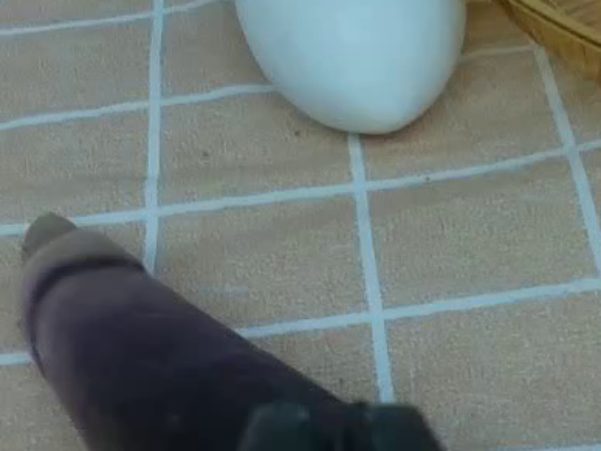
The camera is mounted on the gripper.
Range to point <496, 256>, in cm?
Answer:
28.9cm.
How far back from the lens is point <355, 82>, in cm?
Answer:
30.3cm.
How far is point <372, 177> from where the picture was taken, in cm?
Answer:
31.2cm.
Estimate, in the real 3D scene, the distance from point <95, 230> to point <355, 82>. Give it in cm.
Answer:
6.7cm.
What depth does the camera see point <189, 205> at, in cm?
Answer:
31.4cm.
